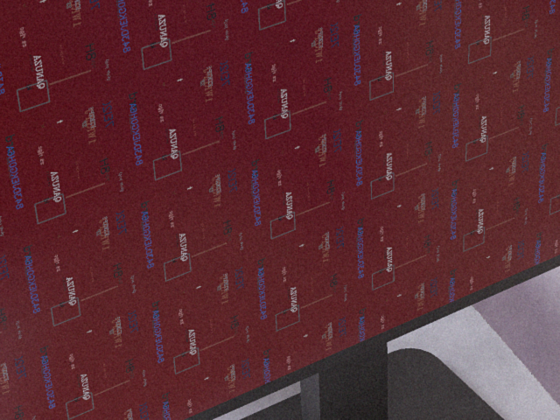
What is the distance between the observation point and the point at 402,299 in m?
1.120

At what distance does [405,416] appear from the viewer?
1222 mm

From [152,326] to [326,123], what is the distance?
159 mm

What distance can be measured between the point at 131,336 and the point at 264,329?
9.7 cm

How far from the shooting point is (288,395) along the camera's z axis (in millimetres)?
1259

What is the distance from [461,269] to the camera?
3.727 feet

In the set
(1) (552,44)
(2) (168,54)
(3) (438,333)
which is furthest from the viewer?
(3) (438,333)

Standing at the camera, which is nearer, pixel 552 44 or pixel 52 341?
pixel 52 341

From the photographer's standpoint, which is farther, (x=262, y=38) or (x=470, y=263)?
(x=470, y=263)

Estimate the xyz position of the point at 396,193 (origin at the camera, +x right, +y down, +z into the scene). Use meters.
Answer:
(0.073, -0.010, 1.066)

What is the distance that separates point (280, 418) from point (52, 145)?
38.8cm

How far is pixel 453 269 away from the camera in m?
1.132

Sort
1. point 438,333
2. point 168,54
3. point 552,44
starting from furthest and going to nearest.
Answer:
1. point 438,333
2. point 552,44
3. point 168,54

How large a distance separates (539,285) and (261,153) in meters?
0.714

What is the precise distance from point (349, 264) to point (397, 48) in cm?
15.0

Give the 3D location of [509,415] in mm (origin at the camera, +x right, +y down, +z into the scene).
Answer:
(166, 149, 1233)

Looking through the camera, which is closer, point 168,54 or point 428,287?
point 168,54

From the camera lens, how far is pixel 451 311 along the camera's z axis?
1.153 m

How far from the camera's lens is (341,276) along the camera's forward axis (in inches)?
42.40

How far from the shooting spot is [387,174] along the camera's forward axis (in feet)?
3.456

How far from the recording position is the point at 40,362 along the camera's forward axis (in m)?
0.978

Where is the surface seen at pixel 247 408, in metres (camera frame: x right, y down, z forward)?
(-0.024, 0.146, 1.250)

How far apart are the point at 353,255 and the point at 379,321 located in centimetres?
6.6
